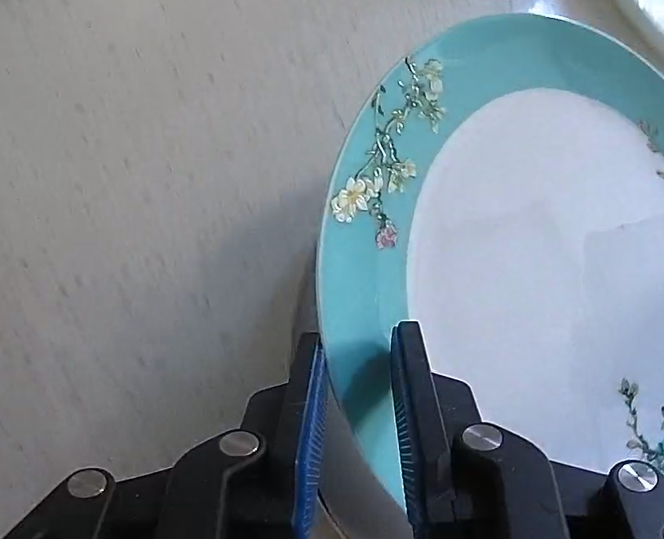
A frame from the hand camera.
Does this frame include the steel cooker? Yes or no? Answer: no
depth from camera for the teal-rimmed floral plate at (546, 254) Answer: around 16.2 centimeters
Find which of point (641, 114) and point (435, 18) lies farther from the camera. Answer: point (435, 18)
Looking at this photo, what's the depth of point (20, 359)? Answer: around 16.0 centimeters
